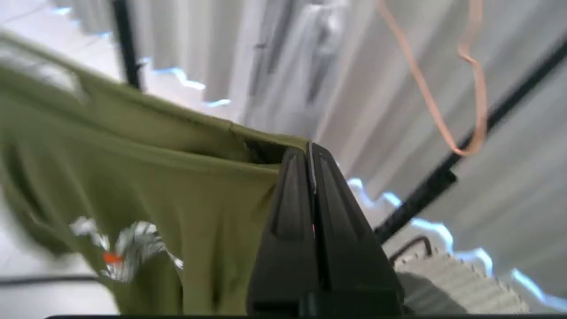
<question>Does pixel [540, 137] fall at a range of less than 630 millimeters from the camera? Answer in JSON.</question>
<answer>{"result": false}</answer>
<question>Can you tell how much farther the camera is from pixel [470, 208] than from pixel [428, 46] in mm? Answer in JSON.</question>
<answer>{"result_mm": 278}</answer>
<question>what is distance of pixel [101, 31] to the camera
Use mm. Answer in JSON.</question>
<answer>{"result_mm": 1678}</answer>
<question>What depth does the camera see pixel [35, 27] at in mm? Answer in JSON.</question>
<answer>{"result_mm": 1619}</answer>
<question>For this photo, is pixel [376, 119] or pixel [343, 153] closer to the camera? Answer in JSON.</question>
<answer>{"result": "pixel [376, 119]"}</answer>
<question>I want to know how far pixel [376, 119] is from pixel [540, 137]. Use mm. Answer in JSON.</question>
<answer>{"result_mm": 503}</answer>
